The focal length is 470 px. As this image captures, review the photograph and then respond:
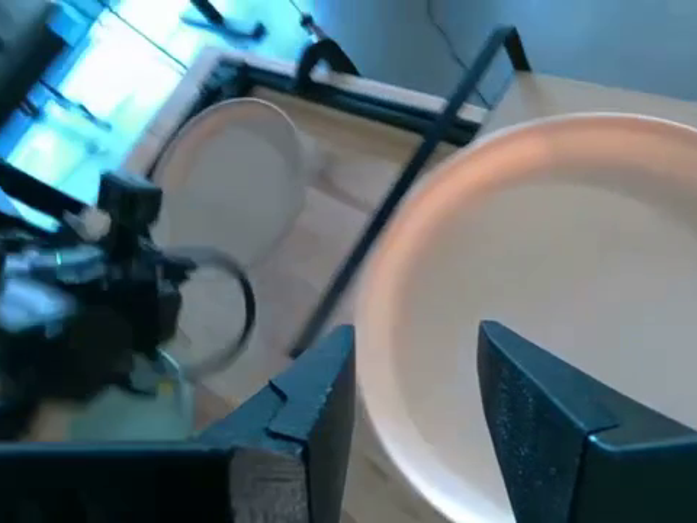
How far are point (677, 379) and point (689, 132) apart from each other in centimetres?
10.0

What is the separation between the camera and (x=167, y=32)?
9.215 ft

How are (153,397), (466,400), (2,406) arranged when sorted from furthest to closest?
(2,406)
(153,397)
(466,400)

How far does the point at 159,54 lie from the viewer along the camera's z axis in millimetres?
2850

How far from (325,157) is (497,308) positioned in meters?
0.35

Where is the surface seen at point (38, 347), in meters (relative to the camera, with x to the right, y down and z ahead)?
(-0.174, 0.049, 0.271)

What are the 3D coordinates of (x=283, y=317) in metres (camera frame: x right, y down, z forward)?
(-0.064, 0.056, 0.475)

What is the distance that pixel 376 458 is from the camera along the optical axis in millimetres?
375

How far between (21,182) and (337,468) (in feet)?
4.45

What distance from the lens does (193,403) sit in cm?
48.9

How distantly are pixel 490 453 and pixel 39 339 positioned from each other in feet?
0.82

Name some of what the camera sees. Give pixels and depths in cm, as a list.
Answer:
- pale peach plate [597,276]: 20.2 cm

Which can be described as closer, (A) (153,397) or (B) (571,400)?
(B) (571,400)

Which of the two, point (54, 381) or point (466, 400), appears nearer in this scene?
point (466, 400)

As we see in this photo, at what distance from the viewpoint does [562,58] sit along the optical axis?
4.627 feet

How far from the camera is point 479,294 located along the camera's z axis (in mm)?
226

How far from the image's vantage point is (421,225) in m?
0.23

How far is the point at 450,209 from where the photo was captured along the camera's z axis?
23.4cm
